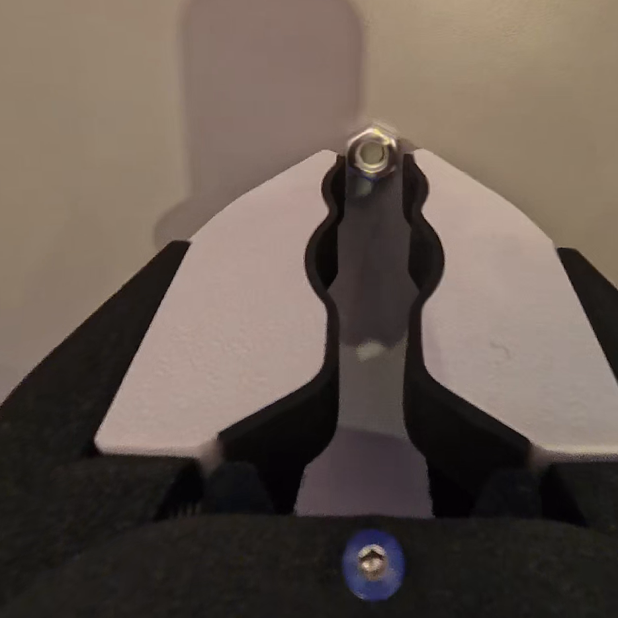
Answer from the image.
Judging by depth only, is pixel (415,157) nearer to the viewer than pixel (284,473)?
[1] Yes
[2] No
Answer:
2
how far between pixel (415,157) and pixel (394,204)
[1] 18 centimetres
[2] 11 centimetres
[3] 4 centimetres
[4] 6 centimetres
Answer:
3
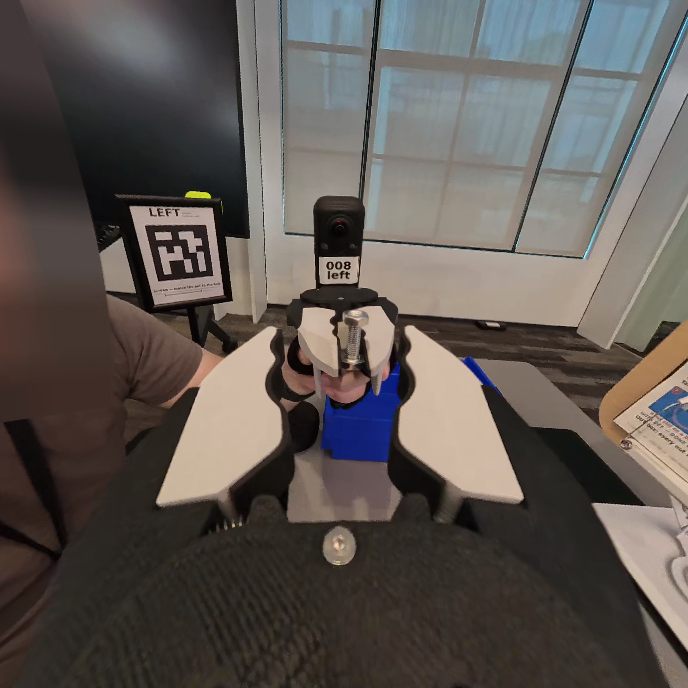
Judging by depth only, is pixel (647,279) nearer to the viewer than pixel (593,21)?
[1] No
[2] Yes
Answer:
1
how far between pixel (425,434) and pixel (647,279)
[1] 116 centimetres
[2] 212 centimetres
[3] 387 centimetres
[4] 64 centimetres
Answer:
3
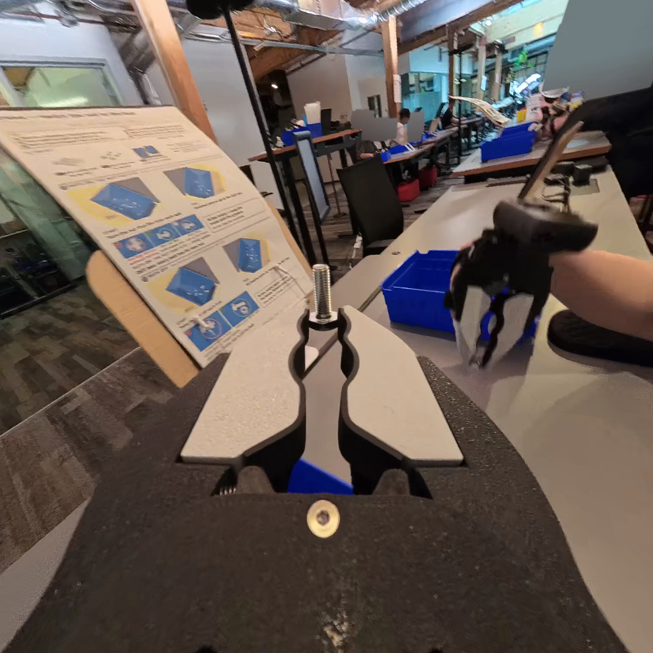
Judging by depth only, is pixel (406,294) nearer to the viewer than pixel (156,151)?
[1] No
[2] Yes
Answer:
1
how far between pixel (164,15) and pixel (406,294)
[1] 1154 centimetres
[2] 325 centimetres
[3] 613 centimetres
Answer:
2
